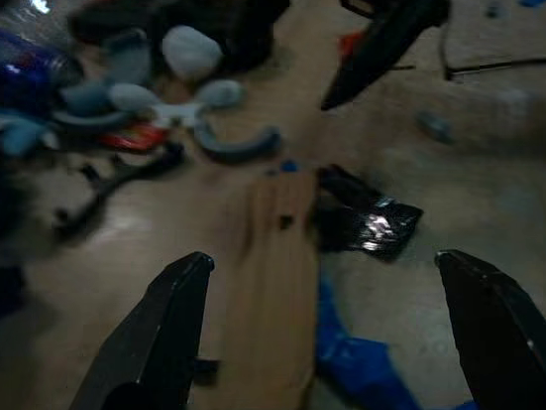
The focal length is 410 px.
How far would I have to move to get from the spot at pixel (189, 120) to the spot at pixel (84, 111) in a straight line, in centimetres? About 8.4 centimetres.
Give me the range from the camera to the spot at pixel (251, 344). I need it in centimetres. About 19.2 centimetres.
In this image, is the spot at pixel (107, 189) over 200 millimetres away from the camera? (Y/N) Y.
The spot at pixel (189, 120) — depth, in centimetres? About 33.2 centimetres.
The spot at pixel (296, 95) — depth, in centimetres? About 35.1 centimetres.
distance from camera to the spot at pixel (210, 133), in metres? About 0.329 metres.
